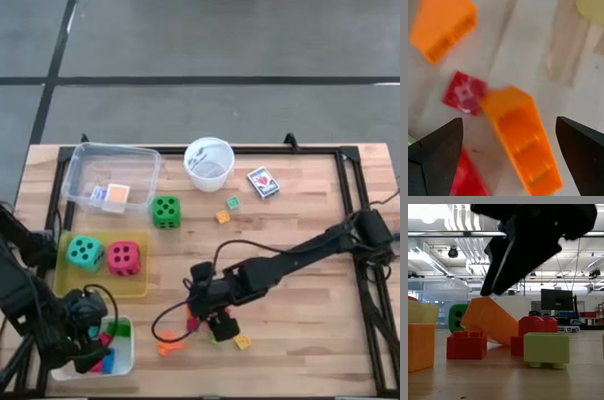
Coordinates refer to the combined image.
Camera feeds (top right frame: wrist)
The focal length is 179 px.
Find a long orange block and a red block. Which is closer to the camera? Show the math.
Long orange block: pixel (522, 139), depth ~ 12.6 cm
Red block: pixel (466, 92), depth ~ 15.4 cm
Depths: 12.6 < 15.4
Closer: long orange block
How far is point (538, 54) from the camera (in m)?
0.19
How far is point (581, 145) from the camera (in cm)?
8.0
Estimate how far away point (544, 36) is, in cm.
19.2
